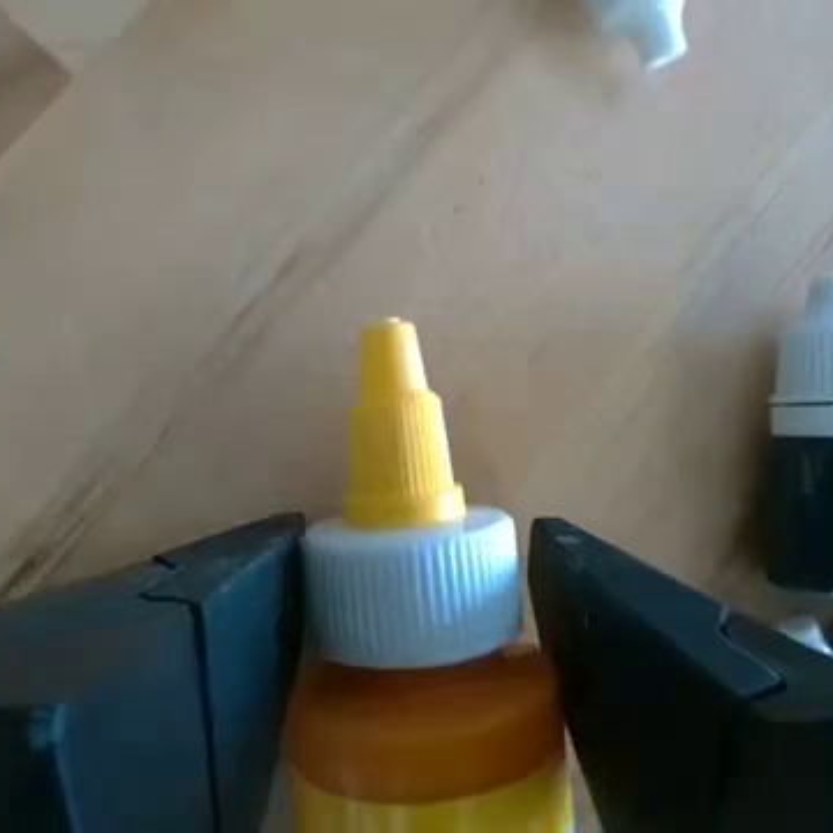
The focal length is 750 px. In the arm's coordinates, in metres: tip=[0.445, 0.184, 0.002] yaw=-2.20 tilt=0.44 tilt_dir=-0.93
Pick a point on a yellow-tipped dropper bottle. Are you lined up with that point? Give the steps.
Yellow-tipped dropper bottle: pixel (401, 581)
Spot straight below the gripper: (431, 544)
Offset right in the picture ≈ -0.009 m
Offset up in the picture ≈ -0.001 m
Picture right, in the arm's axes = (cos(yaw), sin(yaw)) = (cos(-2.20), sin(-2.20)) = (-0.589, -0.808)
Picture up, in the arm's axes = (-sin(yaw), cos(yaw)) = (0.808, -0.589)
Move = offset right × picture right + offset up × picture up = -0.009 × (-0.589, -0.808) + (-0.001) × (0.808, -0.589) = (0.004, 0.008) m
Goal = tip + move = (0.445, 0.184) + (0.004, 0.008) = (0.449, 0.192) m
Distance to move = √(0.004² + 0.008²) = 0.009 m
Lined up (within 0.02 m)? 0.009 < 0.02, so yes
